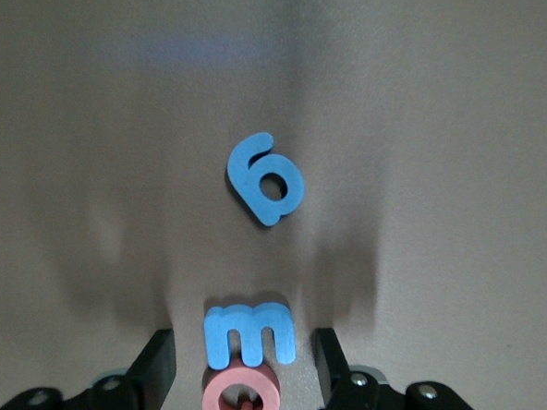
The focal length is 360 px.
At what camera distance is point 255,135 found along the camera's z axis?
0.137 m

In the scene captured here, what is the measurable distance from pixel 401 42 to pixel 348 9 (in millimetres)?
25

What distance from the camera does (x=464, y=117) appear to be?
0.147 metres

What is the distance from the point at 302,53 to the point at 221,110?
39 millimetres

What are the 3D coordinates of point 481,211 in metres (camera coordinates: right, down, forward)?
(0.088, 0.003, 0.151)

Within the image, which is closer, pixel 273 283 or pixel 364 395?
pixel 364 395

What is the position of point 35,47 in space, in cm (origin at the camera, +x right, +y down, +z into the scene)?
(-9.3, -6.2, 13.9)

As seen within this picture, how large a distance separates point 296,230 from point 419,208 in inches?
2.07

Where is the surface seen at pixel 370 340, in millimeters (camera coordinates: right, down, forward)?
(42, 59, 155)

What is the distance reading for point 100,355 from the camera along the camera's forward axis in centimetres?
15.2

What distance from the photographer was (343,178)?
14.8 centimetres

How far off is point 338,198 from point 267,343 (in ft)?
0.227

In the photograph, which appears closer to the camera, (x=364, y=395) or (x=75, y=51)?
(x=364, y=395)

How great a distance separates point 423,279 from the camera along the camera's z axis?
0.153 meters

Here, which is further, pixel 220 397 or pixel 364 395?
pixel 220 397

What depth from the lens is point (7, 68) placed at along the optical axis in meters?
0.139

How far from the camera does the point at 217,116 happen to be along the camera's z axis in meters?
0.144

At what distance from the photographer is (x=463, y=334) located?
0.156 m

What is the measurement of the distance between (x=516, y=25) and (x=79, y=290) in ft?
0.687

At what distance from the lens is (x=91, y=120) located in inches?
5.60

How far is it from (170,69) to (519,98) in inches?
5.59
